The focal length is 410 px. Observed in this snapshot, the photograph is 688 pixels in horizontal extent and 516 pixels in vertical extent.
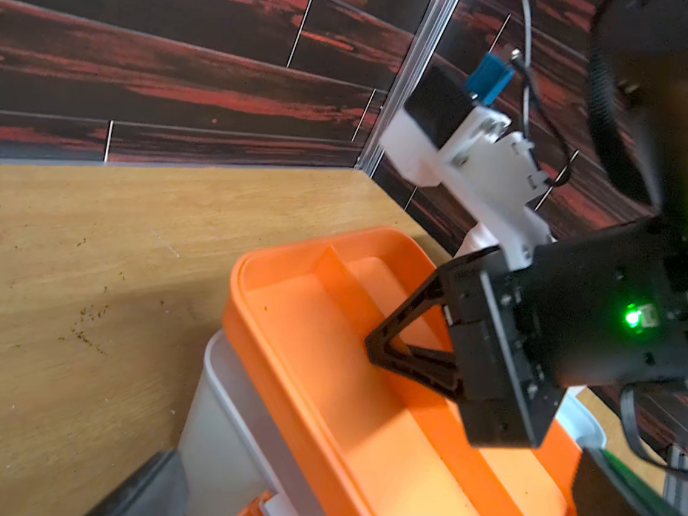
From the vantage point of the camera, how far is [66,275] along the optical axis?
1.285 feet

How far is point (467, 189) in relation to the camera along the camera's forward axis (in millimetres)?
171

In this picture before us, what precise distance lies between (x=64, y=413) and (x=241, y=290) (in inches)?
8.10

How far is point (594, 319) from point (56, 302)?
40.3 cm

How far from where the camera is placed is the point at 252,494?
221 millimetres

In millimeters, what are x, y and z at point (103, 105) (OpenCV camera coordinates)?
(-287, -173, 507)

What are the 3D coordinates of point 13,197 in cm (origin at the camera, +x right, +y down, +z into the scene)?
(-32.8, -5.8, 43.1)

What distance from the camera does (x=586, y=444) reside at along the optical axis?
1.261ft

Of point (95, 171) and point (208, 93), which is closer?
point (95, 171)

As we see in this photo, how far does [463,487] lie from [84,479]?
242 millimetres

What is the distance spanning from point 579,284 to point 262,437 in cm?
16.1

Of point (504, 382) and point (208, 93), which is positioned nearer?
point (504, 382)

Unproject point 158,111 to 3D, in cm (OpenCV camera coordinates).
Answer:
(-24.3, -18.3, 55.3)

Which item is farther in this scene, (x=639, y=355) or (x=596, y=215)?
(x=596, y=215)

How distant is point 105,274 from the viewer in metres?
0.411

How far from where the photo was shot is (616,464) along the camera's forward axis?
91mm

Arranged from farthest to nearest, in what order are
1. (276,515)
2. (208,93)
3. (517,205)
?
1. (208,93)
2. (276,515)
3. (517,205)

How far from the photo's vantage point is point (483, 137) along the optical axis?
0.166 meters

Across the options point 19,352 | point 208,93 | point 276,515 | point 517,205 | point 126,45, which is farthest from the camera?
point 208,93

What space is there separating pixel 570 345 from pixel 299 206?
53.4 centimetres

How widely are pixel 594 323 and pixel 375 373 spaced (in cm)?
12.8

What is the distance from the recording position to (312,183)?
0.729 meters

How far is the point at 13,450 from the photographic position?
0.922ft
